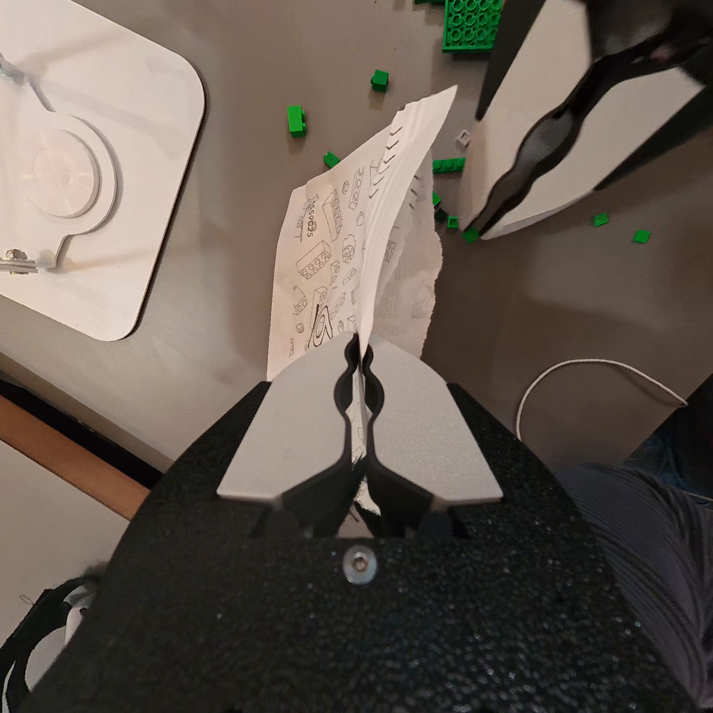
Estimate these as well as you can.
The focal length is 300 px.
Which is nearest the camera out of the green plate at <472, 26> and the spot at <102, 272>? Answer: the green plate at <472, 26>
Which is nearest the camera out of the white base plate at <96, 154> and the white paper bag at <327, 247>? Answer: the white paper bag
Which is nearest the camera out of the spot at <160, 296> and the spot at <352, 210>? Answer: the spot at <352, 210>
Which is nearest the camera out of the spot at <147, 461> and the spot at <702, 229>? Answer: the spot at <702, 229>
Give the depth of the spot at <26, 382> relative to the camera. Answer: 0.272 m
